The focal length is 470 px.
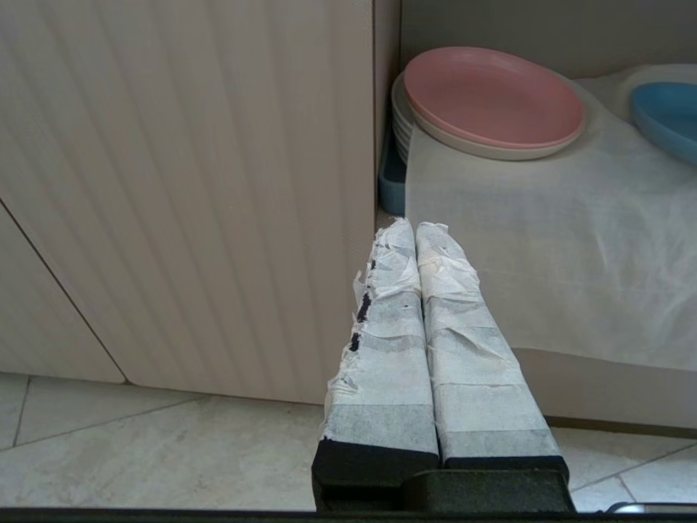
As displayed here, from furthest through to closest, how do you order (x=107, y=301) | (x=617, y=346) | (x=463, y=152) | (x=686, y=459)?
(x=686, y=459)
(x=107, y=301)
(x=617, y=346)
(x=463, y=152)

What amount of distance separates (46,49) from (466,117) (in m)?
0.385

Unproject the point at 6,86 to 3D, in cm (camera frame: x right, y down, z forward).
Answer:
(-29.2, -15.0, 42.3)

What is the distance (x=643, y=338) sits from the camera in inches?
20.70

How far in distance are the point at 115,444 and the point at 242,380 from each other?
254 mm

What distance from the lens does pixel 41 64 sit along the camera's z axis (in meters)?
0.401

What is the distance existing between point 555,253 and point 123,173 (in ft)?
1.435

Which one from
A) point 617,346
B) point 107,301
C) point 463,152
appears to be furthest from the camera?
point 107,301

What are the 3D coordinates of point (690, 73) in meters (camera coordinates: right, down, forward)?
(0.433, -0.239, 0.572)

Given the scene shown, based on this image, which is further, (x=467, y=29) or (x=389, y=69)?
(x=467, y=29)

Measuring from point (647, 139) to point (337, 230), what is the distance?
339mm

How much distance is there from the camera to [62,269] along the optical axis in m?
0.595

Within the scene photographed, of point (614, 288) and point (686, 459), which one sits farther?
point (686, 459)

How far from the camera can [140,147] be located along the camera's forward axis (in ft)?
1.464

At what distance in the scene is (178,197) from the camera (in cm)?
48.3

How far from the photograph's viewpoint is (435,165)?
1.554 ft

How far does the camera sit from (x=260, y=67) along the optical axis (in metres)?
0.374

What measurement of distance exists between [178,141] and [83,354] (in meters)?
0.474

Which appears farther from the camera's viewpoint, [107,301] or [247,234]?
[107,301]

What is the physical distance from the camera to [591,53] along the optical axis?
669 millimetres

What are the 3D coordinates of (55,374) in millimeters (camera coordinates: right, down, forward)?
(-483, 188, 807)

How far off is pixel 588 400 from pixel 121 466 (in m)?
0.725

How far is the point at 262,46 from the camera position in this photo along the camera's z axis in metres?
0.361
